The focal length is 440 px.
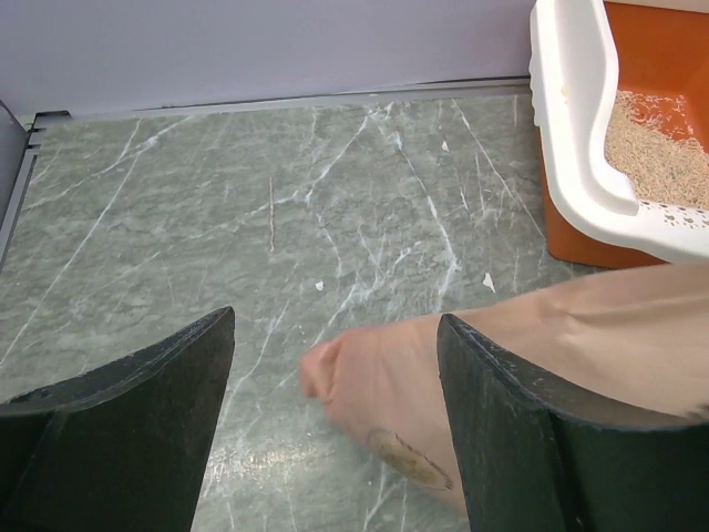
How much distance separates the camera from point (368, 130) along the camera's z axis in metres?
0.561

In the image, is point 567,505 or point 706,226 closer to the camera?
point 567,505

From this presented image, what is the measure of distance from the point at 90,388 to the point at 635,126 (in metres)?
0.681

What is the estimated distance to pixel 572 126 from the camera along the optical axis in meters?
0.410

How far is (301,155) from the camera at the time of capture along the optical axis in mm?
535

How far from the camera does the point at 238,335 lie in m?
0.417

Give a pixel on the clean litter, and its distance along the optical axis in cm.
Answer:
(665, 145), 54.7 cm

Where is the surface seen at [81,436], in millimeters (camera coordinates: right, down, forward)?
(-42, 26, 66)

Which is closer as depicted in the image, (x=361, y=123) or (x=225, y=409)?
(x=225, y=409)

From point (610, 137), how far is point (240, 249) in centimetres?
47.7

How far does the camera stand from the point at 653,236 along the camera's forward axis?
1.168ft

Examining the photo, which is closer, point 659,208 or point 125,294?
point 659,208

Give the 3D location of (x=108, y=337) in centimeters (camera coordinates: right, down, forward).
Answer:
(-23.4, 6.6, 41.1)

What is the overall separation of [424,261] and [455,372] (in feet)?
1.150

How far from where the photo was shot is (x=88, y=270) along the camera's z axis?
0.446 m

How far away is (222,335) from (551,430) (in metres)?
0.100

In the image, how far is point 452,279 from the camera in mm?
455

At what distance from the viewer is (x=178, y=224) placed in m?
0.478
